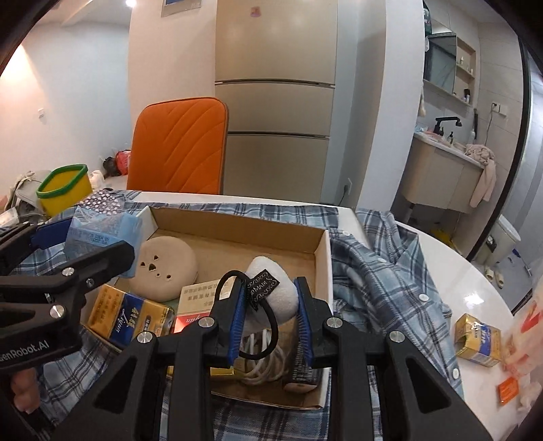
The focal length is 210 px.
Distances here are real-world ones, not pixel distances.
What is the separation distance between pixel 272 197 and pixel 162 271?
0.905 m

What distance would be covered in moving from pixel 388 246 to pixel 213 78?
1.433m

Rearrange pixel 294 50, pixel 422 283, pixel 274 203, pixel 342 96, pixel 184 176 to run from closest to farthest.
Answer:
pixel 422 283 → pixel 274 203 → pixel 184 176 → pixel 294 50 → pixel 342 96

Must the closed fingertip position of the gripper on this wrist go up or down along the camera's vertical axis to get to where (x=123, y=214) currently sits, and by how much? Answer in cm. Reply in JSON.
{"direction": "up", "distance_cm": 4.6}

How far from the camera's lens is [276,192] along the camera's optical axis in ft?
3.439

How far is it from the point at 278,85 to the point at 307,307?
89.8 centimetres

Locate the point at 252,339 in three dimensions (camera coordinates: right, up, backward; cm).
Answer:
(-1.5, -9.0, -15.2)

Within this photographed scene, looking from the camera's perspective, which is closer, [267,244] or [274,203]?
[267,244]

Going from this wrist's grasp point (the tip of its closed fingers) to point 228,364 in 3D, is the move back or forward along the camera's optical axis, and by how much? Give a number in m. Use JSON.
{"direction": "back", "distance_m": 0.064}

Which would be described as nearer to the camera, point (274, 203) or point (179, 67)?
point (274, 203)

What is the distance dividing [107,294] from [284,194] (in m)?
0.956

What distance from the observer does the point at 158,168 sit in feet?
1.482

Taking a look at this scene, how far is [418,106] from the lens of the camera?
73.3 cm

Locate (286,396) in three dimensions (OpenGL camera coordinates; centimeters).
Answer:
(1.3, -13.3, -12.5)

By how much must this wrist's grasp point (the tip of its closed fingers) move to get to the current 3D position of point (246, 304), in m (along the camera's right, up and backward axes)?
(-0.014, -0.004, 0.024)

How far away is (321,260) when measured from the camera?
21.8 centimetres

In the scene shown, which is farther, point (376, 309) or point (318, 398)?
point (376, 309)

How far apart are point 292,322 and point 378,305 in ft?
0.272

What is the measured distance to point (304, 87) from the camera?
72.3cm

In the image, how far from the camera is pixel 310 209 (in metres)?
0.340

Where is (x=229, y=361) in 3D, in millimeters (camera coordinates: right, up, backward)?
(-15, -49, -65)

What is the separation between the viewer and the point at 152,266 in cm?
19.6

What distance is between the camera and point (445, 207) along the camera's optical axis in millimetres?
1073

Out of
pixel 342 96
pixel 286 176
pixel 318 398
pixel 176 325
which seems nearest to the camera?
pixel 318 398

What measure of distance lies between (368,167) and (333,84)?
1.567 feet

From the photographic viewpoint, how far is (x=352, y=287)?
8.00 inches

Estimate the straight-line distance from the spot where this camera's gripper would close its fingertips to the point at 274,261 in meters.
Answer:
0.114
